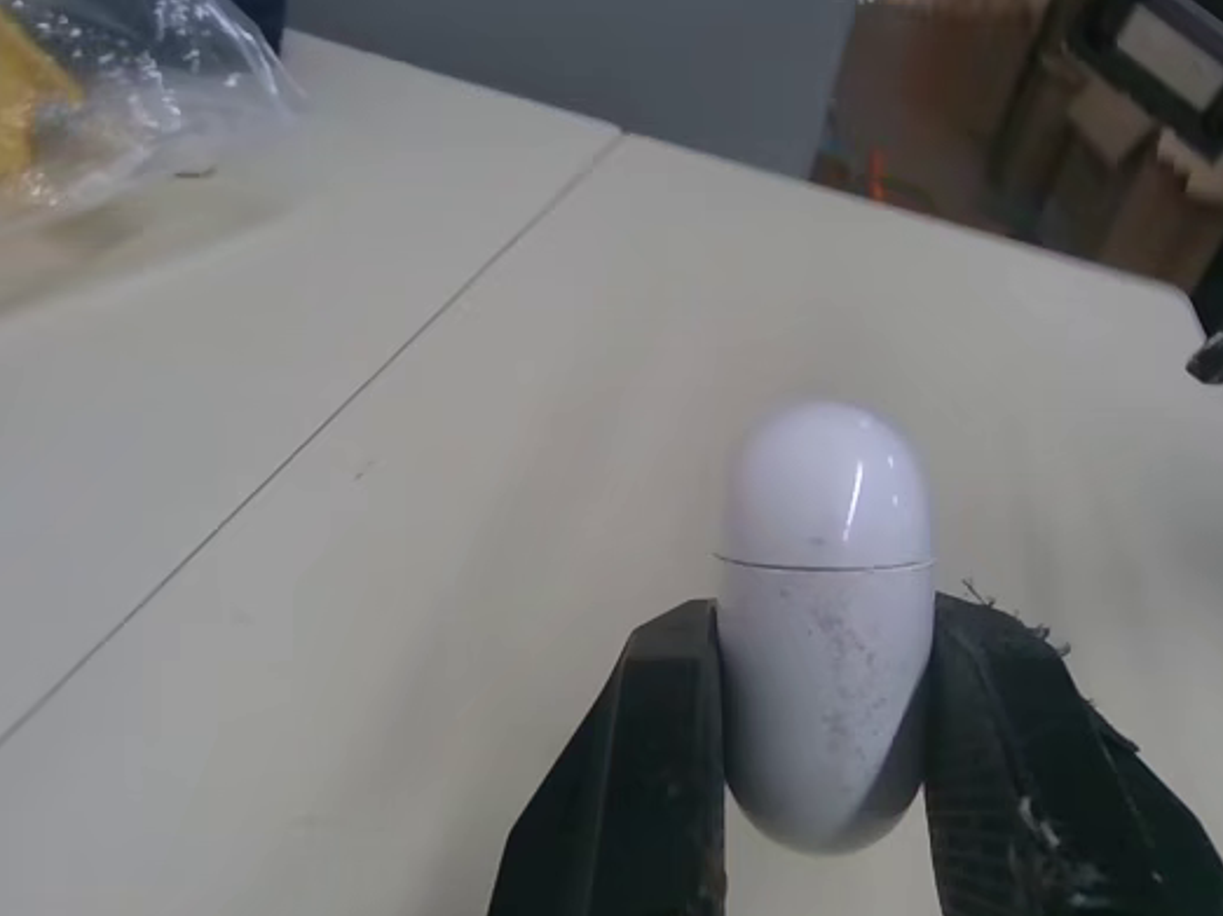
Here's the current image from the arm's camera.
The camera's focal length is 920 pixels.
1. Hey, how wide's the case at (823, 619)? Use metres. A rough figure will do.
The case at (823, 619): about 0.02 metres.
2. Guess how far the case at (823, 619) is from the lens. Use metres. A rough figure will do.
Maybe 0.08 metres.
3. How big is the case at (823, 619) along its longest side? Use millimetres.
Best guess, 40 millimetres.
